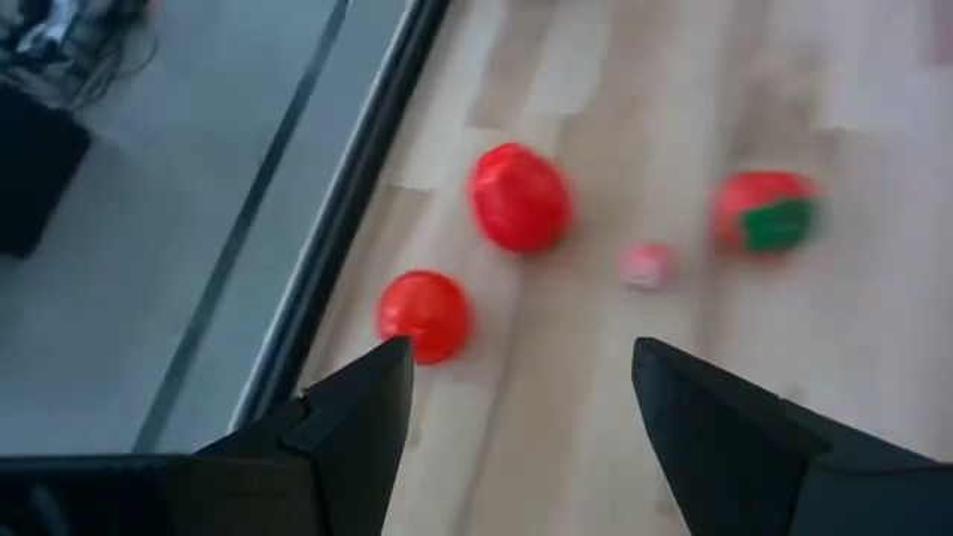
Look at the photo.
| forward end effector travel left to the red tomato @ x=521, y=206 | 0.162 metres |
